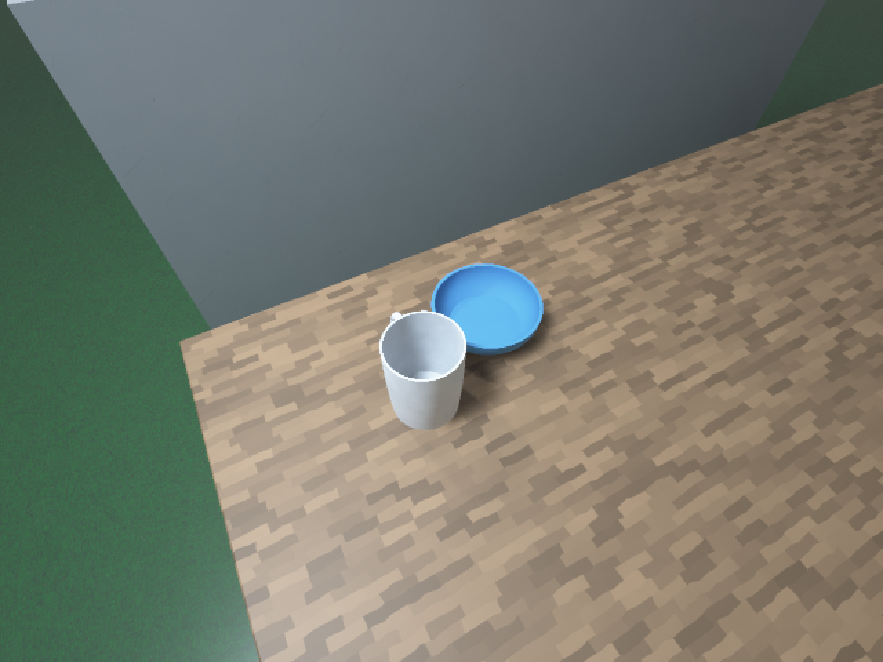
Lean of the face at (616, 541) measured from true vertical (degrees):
90 degrees
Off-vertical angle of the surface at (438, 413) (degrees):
3 degrees
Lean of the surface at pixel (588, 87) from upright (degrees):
0 degrees
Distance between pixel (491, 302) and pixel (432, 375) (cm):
14.3 cm
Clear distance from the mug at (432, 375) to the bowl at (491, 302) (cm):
2.5 cm
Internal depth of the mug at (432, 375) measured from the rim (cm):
11.1 cm
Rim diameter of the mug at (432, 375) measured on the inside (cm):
8.4 cm
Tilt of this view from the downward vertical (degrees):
38 degrees
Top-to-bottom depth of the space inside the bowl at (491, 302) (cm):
3.8 cm
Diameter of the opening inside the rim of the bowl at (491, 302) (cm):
13.5 cm
